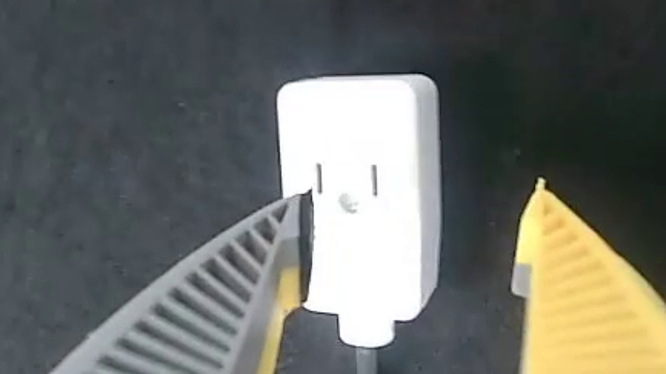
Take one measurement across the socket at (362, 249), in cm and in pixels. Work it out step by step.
Real size ~ 5.7 cm
Edge pixels: (356, 78), (366, 347)
Size in the image = sqrt((366 - 356)**2 + (347 - 78)**2) = 269 px
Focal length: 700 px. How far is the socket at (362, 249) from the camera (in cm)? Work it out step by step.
Distance from the camera = focal length * real size / size in the image = 700 * 5.7 / 269 = 14.8 cm
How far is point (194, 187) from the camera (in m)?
0.186
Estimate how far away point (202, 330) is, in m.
0.092
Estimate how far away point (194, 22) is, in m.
0.186
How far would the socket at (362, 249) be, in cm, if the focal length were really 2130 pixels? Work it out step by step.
Distance from the camera = focal length * real size / size in the image = 2130 * 5.7 / 269 = 45.1 cm
